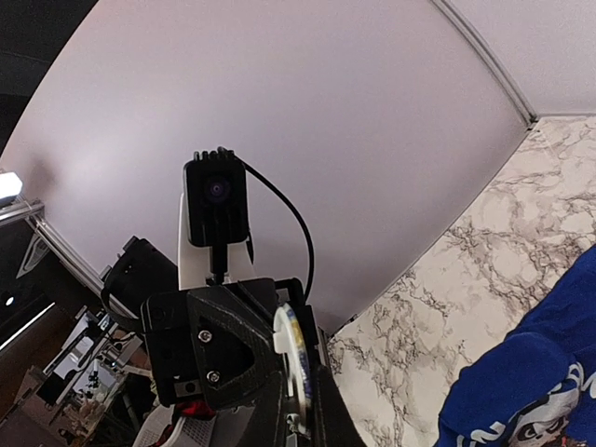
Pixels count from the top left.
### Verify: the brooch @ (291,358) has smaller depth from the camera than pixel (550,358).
Yes.

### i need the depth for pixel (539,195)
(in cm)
42 cm.

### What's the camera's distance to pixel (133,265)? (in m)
0.23 m.

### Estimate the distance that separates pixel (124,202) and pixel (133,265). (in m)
0.50 m.

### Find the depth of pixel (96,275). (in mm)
682 mm.

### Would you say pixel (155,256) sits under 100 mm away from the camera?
No.

